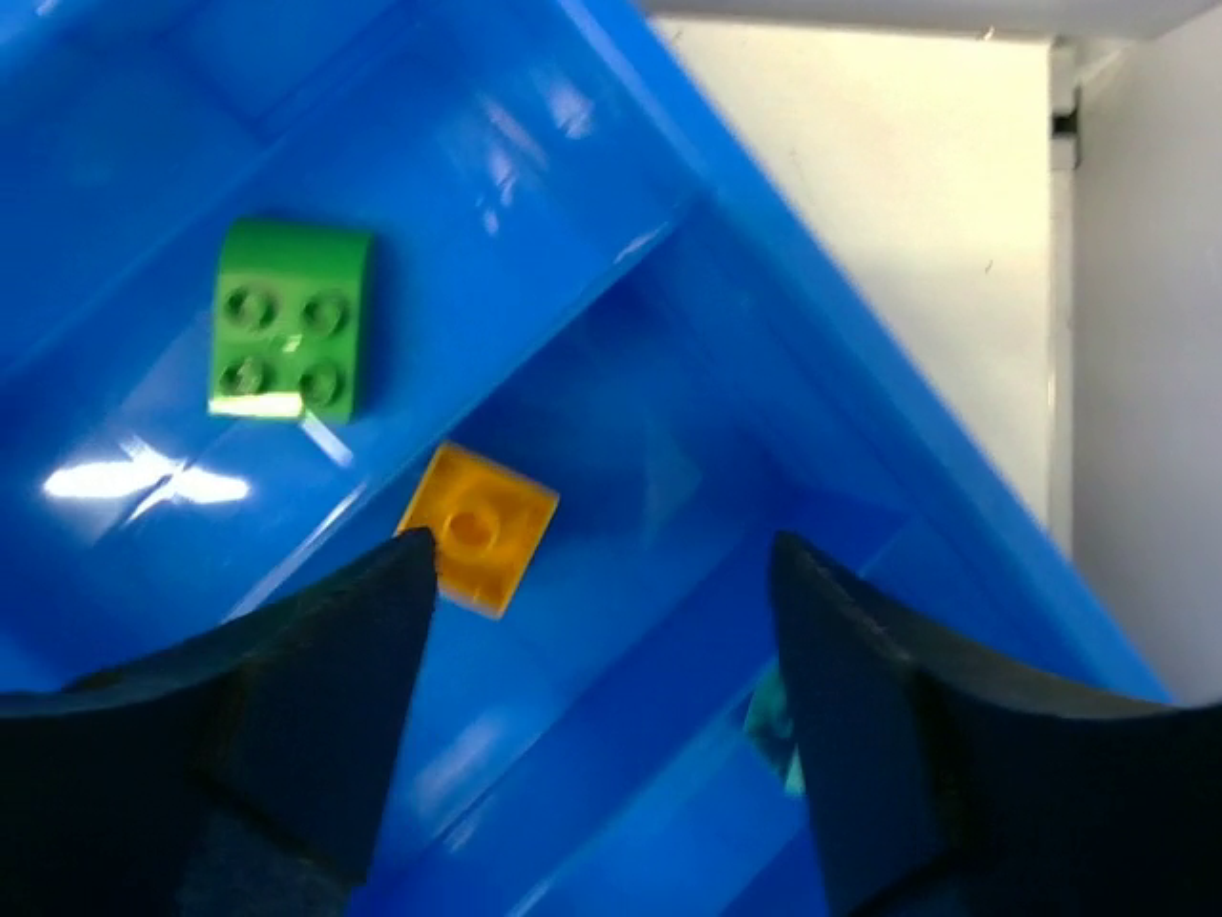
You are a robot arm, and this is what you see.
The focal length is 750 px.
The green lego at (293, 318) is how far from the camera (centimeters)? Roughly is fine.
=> Roughly 17 centimeters.
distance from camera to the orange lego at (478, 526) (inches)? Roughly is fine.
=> Looks like 7 inches.
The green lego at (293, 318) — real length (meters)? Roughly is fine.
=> It's 0.05 meters long.
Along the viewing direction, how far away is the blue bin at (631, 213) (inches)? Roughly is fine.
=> The blue bin at (631, 213) sits about 7 inches away.
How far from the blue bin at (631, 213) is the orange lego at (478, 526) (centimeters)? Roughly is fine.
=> roughly 8 centimeters
